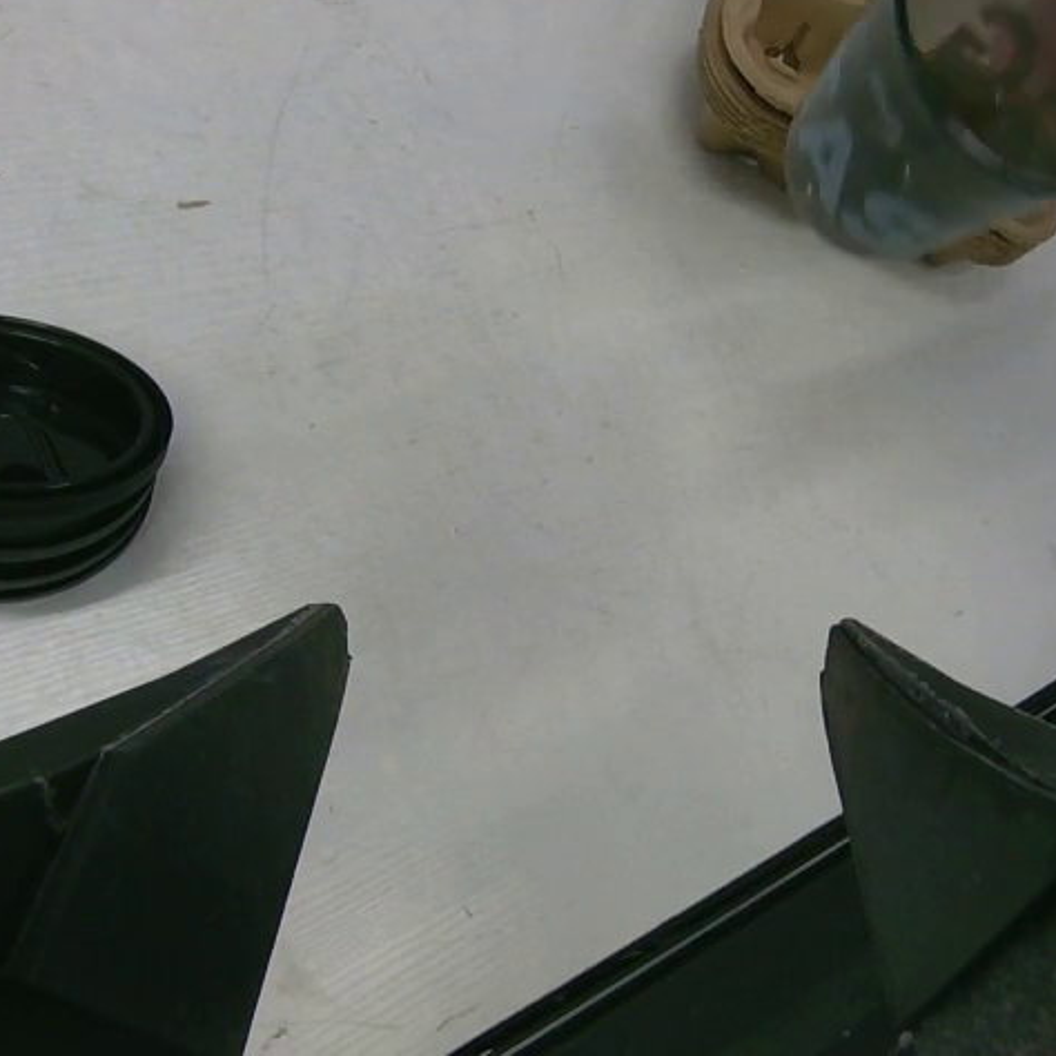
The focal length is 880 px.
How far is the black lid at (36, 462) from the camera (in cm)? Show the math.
Actual size ~ 8.8 cm
Opposite edges: (36, 324), (36, 593)
Size in pixels = 593 - 324 = 269 px
Distance = focal length * actual size / size in pixels = 880 * 8.8 / 269 = 28.8 cm
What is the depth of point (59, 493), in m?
0.250
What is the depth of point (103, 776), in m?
0.080
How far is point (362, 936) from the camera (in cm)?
31.9
